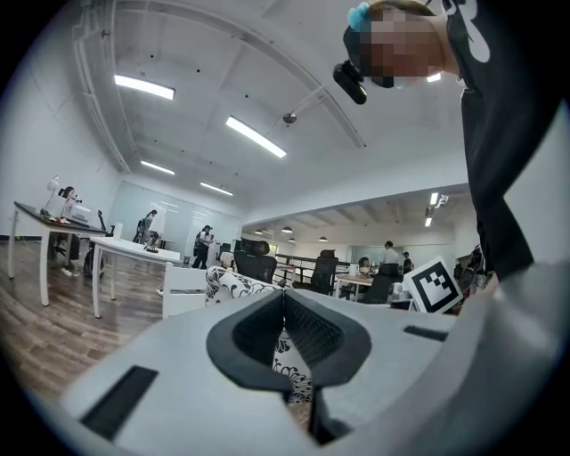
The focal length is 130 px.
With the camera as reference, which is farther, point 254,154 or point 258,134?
point 254,154

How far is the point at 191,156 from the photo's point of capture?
3953 millimetres

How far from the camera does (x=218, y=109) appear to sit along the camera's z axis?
226.9 cm

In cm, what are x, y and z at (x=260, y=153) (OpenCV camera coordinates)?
(-68.7, -211.1, 368.4)

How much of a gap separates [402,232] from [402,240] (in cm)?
36.2

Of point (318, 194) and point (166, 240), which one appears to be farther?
point (166, 240)

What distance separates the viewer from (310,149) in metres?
3.193

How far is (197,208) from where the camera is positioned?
195.47 inches

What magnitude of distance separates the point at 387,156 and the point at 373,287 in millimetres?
2374

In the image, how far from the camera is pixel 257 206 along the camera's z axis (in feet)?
18.609

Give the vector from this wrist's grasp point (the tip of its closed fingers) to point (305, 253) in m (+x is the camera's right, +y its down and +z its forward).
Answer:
(1.044, 1.370, 6.371)

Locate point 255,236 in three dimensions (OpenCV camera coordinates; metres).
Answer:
(-1.376, 0.573, 6.365)

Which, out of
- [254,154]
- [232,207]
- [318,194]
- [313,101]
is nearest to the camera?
[313,101]

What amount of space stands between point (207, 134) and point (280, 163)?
2335 mm

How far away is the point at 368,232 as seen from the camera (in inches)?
220.33

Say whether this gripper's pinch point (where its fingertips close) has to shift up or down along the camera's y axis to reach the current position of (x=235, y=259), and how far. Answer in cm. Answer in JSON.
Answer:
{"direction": "down", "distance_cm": 35.3}

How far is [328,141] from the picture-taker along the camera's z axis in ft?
9.157

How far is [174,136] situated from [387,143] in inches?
220.67

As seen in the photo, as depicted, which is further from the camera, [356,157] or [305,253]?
[305,253]

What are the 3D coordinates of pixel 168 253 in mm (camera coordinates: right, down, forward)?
(-1320, 332, 1248)

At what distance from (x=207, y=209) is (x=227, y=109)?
4.081 meters

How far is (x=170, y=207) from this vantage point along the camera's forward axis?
425.0cm

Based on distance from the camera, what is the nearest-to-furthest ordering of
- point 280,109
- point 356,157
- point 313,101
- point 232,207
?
point 313,101, point 280,109, point 356,157, point 232,207

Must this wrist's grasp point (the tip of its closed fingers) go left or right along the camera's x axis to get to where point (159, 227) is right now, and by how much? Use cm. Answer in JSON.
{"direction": "left", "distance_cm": 128.7}

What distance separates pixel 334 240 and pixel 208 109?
6.630 m

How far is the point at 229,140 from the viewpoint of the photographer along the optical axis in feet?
10.569

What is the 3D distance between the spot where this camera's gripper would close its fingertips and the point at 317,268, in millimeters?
2643
